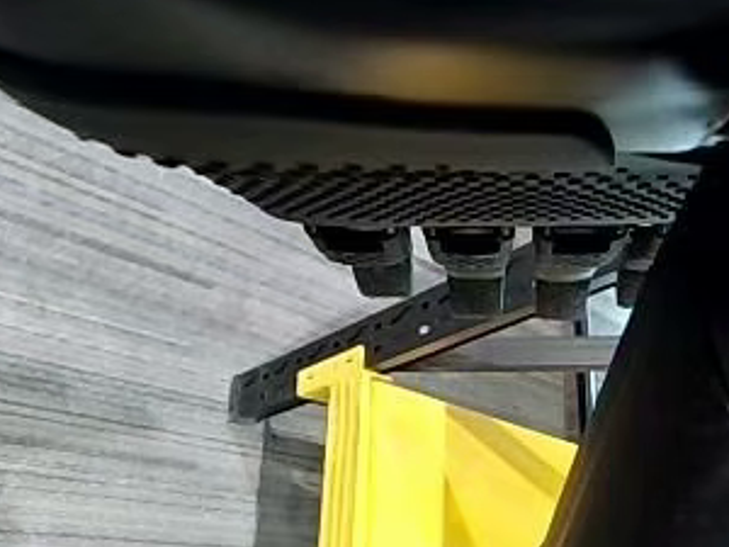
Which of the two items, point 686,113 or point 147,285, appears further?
point 147,285

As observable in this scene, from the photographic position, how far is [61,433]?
630mm

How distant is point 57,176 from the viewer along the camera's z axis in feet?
2.29

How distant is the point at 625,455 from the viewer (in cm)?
6.0

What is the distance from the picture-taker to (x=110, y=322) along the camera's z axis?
67.9 cm

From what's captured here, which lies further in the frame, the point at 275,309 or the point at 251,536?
the point at 275,309

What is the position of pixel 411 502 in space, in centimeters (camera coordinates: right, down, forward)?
(3.6, 17.9, 57.0)

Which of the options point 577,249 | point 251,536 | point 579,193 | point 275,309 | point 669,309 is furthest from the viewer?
point 275,309

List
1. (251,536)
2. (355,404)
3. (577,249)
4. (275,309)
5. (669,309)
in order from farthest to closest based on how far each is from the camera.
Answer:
1. (275,309)
2. (251,536)
3. (355,404)
4. (577,249)
5. (669,309)

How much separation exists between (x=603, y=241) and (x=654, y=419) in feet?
0.24

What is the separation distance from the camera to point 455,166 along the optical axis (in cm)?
7.8

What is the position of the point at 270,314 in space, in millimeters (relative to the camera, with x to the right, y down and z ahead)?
(-89, 43, 768)

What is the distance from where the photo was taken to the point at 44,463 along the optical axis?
617 millimetres

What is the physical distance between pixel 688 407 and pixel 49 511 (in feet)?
2.08

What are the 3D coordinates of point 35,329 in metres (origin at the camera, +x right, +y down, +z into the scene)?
(-0.250, 0.048, 0.647)

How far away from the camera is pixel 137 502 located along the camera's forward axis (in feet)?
2.10

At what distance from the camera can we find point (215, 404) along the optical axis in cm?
70.4

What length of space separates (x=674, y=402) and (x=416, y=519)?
0.54 meters

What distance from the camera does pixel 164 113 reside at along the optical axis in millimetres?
68

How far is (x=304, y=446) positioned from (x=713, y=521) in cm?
70.7

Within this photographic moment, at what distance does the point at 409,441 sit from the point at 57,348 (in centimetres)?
28.7

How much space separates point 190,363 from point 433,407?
0.750ft

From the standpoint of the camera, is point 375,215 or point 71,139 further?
point 71,139
